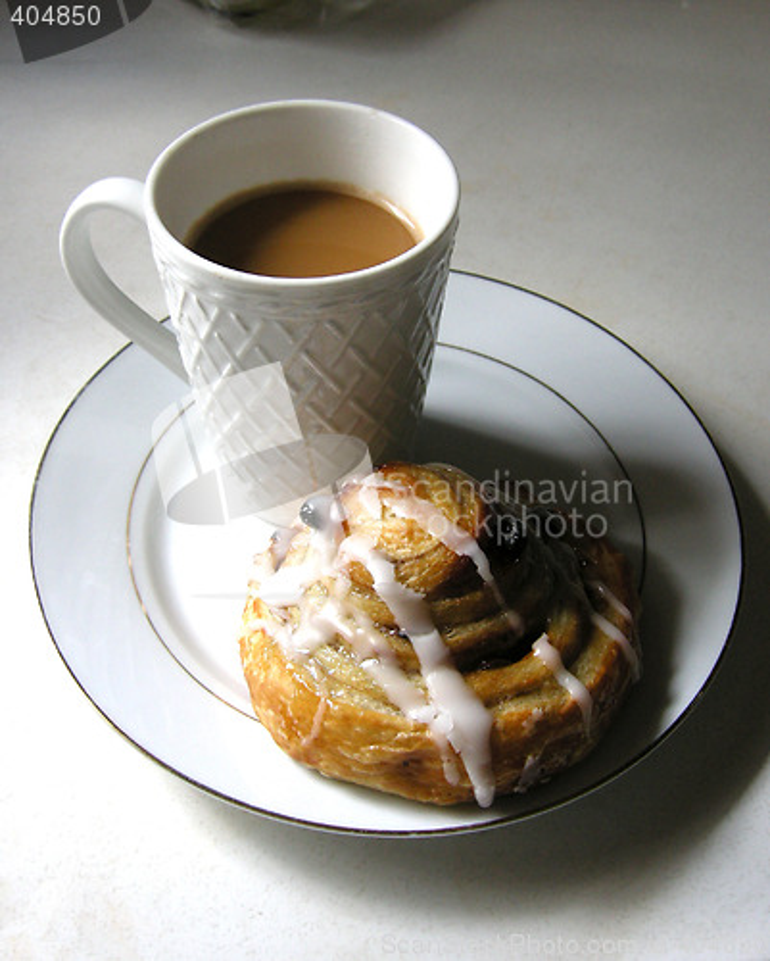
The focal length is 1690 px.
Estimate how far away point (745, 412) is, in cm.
52.6
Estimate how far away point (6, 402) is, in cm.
52.5
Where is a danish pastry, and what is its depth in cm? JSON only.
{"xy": [436, 637], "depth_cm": 40.3}
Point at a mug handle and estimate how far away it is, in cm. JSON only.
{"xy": [98, 275], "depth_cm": 45.7}
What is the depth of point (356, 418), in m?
0.448
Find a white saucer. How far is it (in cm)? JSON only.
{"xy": [481, 423], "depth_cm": 49.7}
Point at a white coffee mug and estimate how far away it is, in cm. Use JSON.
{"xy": [277, 316], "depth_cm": 41.3}
